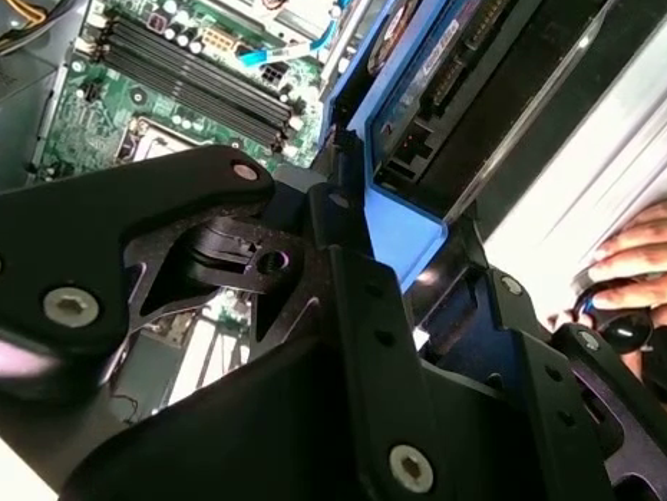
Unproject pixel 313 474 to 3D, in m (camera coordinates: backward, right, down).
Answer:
(-0.068, -0.002, 0.026)

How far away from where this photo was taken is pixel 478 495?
7.4cm

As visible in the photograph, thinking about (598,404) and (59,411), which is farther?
(598,404)

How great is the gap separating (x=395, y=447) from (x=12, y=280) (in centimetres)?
4.8

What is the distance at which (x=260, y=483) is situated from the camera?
0.210 feet

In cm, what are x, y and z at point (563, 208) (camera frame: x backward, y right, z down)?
(-45.6, 18.8, -3.4)

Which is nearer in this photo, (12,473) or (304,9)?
(12,473)

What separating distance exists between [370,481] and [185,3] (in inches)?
14.57

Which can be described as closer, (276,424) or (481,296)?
(276,424)

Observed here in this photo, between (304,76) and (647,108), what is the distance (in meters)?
0.255

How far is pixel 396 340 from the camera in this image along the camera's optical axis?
0.083 metres

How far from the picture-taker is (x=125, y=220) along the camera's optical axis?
0.272ft

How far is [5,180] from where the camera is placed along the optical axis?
41.5 centimetres

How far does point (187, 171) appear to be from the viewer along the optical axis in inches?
3.89

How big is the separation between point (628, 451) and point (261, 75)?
33.6 centimetres

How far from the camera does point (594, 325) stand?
0.464 meters

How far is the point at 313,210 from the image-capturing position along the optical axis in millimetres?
110
